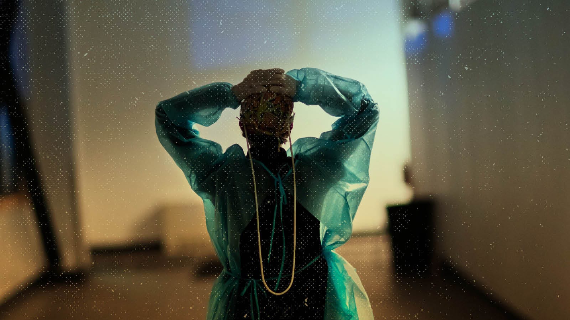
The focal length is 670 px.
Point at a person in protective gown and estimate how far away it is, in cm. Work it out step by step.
Pixel: (278, 192)
Endpoints: (258, 71), (299, 319)
Span in the image = √((299 - 258)² + (319 - 71)²) = 251 px
Physical span ≈ 77.0 cm
Distance from the camera = focal length · physical span / span in the image = 670 · 77.0 / 251 = 205.5 cm
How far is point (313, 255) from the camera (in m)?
2.05
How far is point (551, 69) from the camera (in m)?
2.61
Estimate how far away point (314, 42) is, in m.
2.50
